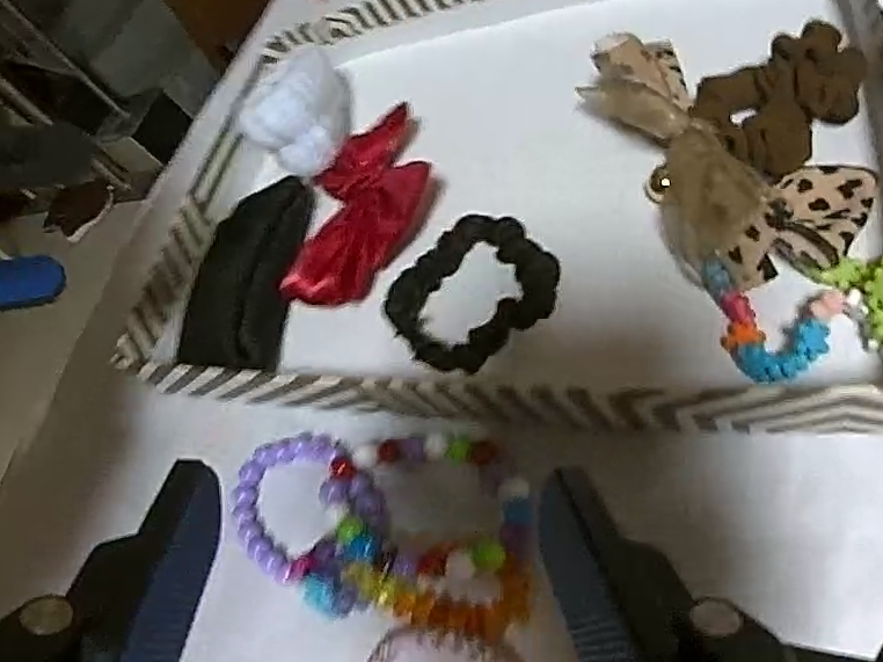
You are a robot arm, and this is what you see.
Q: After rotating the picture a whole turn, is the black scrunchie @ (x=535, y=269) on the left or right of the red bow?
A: Right
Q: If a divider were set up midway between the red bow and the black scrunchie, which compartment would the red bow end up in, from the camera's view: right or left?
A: Left
